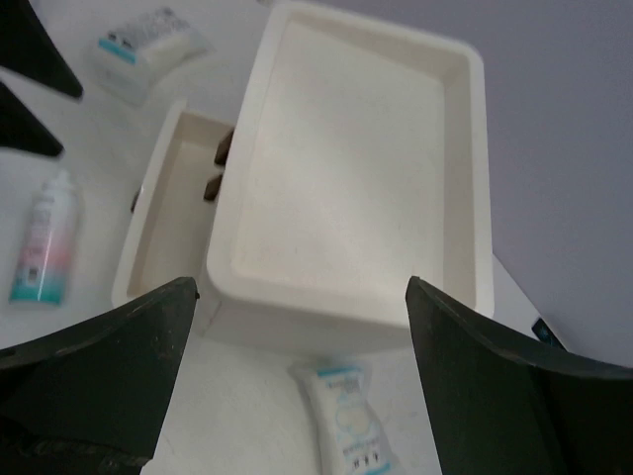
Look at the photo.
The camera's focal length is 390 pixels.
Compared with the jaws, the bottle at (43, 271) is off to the left.
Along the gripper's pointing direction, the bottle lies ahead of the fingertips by 14.1 cm.
